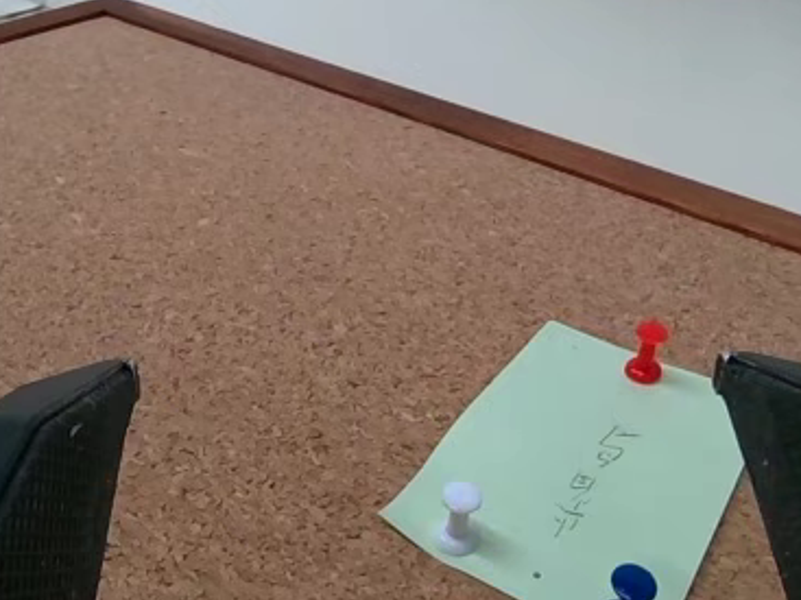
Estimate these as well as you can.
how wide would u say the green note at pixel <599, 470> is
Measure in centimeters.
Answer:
Approximately 5.2 cm.
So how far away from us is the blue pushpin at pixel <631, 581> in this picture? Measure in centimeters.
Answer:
The depth is 13.1 cm.
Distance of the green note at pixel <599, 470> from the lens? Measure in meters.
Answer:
0.165 m or so.
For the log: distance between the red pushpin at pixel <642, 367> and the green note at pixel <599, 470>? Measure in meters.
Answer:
Just about 0.034 m.
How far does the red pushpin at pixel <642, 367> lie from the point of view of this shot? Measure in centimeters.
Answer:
The depth is 18.8 cm.
